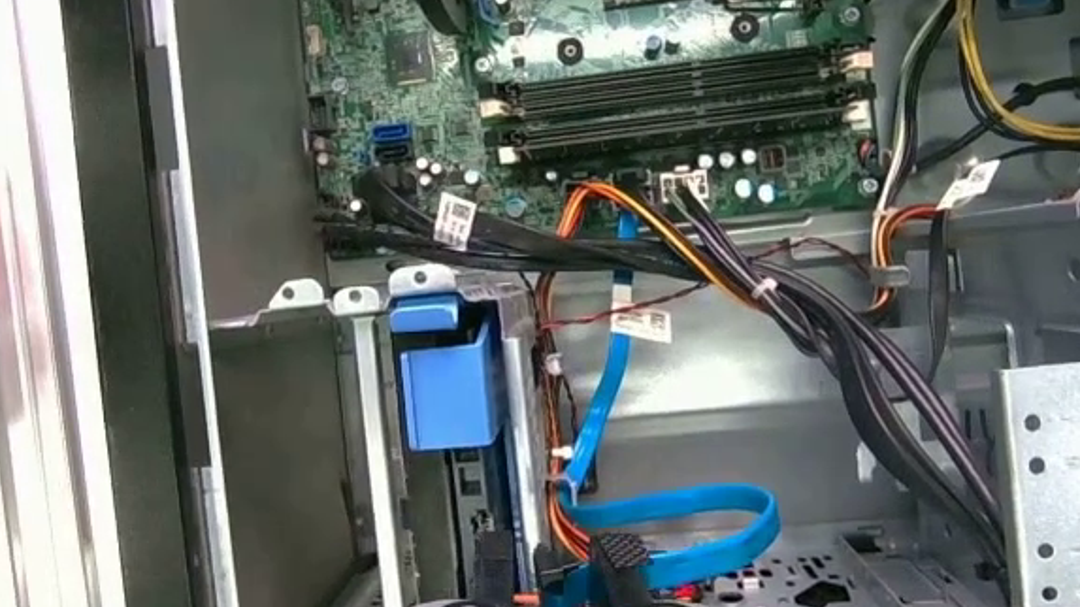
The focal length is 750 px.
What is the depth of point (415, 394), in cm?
19.5
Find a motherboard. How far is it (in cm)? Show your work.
Pixel: (524, 25)
Opposite edges: (302, 22), (867, 22)
Size in the image = 867 - 302 = 565 px
True size: about 24.8 cm
Distance from the camera = focal length * true size / size in the image = 750 * 24.8 / 565 = 32.9 cm
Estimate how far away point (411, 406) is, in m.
0.193
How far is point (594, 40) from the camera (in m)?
0.328
